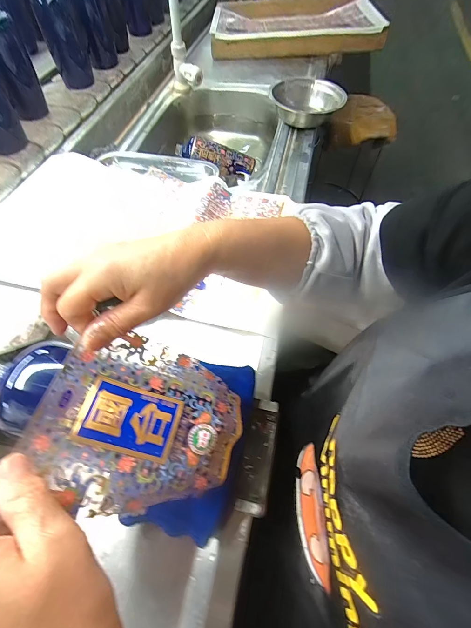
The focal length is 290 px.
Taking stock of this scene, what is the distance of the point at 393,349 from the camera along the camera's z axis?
216 mm

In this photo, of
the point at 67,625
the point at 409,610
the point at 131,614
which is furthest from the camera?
the point at 131,614

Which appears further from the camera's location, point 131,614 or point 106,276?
point 131,614

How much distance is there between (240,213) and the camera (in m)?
0.524

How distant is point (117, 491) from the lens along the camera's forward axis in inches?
7.71

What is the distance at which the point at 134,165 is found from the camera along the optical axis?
0.608 m

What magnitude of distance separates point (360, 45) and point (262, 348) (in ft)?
3.450

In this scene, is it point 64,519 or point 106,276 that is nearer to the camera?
point 64,519

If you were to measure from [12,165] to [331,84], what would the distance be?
2.337ft

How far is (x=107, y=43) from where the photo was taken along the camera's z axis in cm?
83.6

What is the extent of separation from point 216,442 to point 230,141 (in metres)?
0.887

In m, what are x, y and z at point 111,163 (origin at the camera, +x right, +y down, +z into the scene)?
(-0.253, -0.305, 0.603)

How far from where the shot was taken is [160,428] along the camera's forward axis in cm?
21.6

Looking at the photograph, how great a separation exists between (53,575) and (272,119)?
3.364 feet

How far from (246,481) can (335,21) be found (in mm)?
1371

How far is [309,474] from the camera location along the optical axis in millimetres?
318

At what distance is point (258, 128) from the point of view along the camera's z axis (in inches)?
32.74

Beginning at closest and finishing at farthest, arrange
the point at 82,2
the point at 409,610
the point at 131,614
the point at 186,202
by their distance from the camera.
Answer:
the point at 409,610 → the point at 131,614 → the point at 186,202 → the point at 82,2

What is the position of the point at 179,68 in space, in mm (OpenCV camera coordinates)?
(-147, -635, 775)

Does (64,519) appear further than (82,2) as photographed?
No

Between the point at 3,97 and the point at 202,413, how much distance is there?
2.380 ft

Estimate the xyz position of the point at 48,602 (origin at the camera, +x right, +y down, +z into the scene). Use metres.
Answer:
(-0.083, 0.128, 0.126)

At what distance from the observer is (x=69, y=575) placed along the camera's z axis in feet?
0.442
